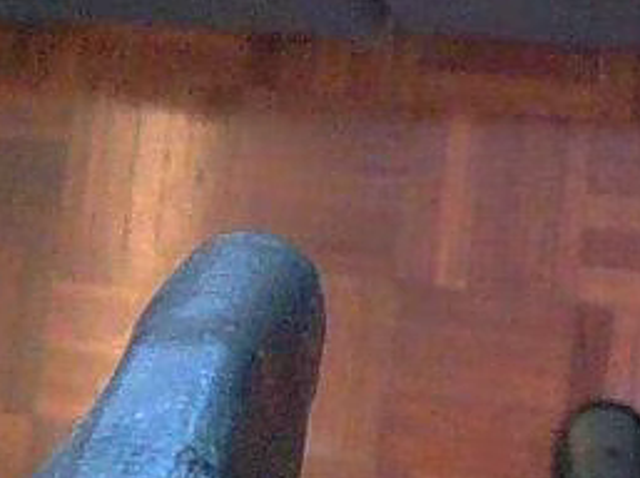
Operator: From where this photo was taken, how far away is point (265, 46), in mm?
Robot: Point (265, 46) sits about 755 mm away.
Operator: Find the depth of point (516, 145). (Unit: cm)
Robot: 69.9 cm, roughly.
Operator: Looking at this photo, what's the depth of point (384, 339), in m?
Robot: Approximately 0.722 m.
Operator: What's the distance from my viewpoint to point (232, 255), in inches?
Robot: 3.6 in, roughly.
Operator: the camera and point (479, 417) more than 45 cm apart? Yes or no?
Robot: Yes.
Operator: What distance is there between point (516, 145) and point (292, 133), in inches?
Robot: It comes to 6.5 in.
